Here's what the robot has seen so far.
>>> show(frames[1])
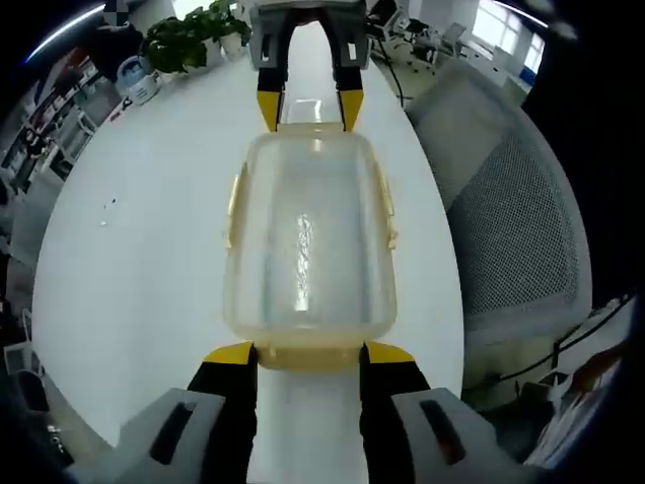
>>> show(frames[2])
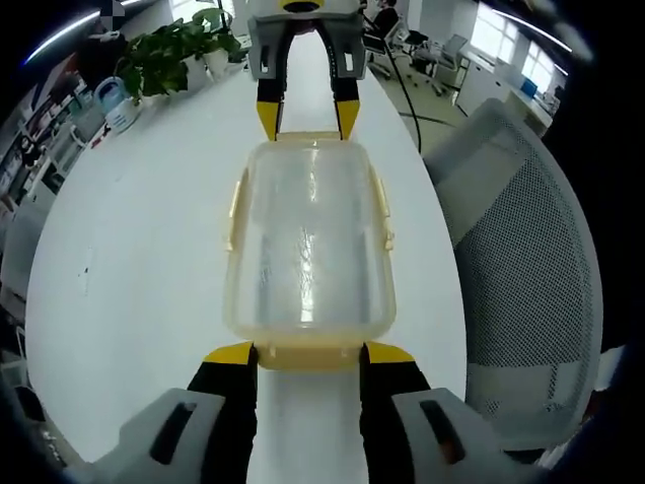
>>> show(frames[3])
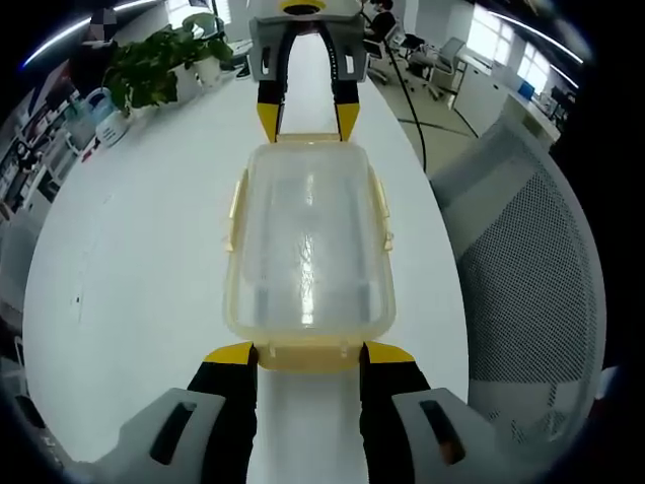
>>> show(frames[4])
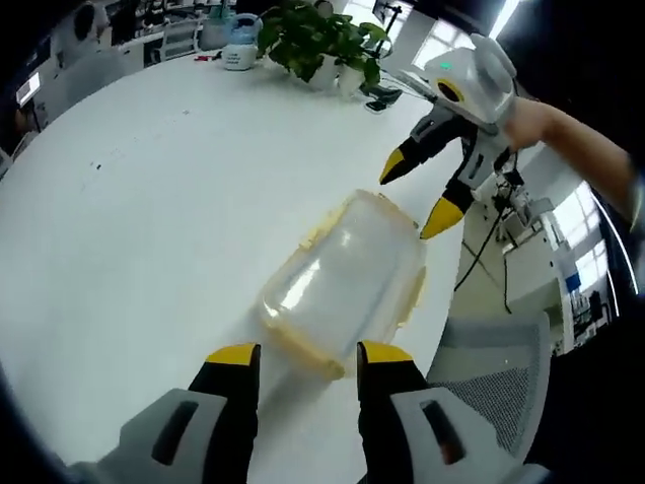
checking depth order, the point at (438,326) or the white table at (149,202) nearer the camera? The white table at (149,202)
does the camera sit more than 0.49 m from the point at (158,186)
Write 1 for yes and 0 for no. 0
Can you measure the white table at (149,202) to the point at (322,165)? 0.27 m
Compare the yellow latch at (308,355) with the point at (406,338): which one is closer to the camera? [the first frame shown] The yellow latch at (308,355)
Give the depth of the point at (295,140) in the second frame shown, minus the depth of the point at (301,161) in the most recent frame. -0.14 m
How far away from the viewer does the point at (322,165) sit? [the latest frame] 0.34 m
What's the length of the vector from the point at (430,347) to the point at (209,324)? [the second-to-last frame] 0.23 m
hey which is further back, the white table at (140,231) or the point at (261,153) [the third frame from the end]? The white table at (140,231)
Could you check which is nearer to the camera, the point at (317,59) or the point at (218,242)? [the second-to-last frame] The point at (218,242)
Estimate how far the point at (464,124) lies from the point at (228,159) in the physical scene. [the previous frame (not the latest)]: 2.74 m
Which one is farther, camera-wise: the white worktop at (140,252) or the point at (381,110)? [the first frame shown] The point at (381,110)
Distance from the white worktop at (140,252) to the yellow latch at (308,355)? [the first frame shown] 0.30 m
